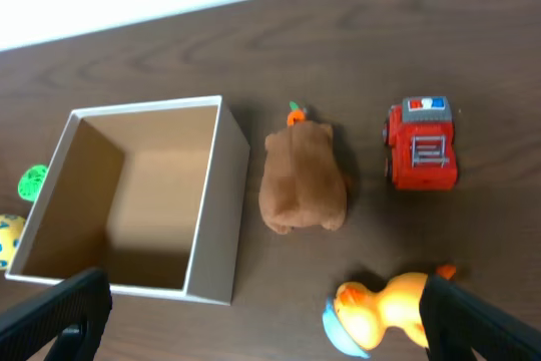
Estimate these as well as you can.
Trimming the image upward from its lower edge, which of the red toy car or the plush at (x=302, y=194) is the last to be trimmed off?
Answer: the red toy car
With pixel columns counted from the left edge, is the centre column minus the red toy car's column negative or positive?
Answer: negative
If this photo were flipped top-to-bottom, on which side would the red toy car appear, right or left?
Answer: right
